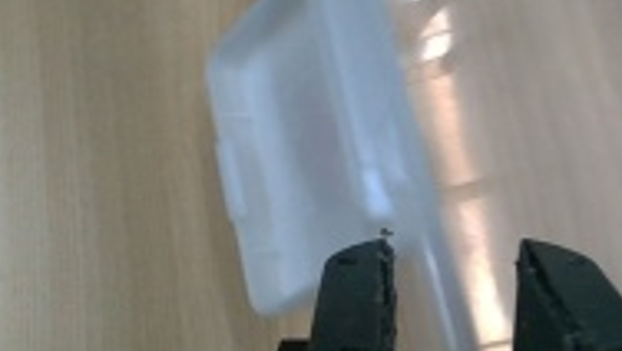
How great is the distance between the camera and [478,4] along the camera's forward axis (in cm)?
25.2

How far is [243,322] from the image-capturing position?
0.21 metres

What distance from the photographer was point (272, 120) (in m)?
0.18

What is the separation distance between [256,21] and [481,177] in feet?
0.30

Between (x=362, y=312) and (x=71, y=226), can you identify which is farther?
(x=71, y=226)

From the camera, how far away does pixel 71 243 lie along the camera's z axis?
22.7 cm

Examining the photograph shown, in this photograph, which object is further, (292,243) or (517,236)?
(517,236)

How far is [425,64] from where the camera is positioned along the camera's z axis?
0.24 m

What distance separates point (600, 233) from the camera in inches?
8.68

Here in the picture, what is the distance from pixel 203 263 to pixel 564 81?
0.13 metres

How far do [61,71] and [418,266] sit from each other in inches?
7.01

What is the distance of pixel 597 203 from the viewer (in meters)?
0.22

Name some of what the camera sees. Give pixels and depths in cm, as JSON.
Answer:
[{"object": "latch", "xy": [289, 170], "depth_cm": 16.6}]

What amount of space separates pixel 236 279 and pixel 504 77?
0.11 m

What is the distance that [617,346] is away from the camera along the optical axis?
0.231ft

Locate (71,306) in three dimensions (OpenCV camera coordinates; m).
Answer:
(-0.071, 0.040, 0.220)

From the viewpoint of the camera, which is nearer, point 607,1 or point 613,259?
point 613,259

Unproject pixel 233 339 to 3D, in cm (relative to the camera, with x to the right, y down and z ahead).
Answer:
(-2.3, 4.9, 21.4)
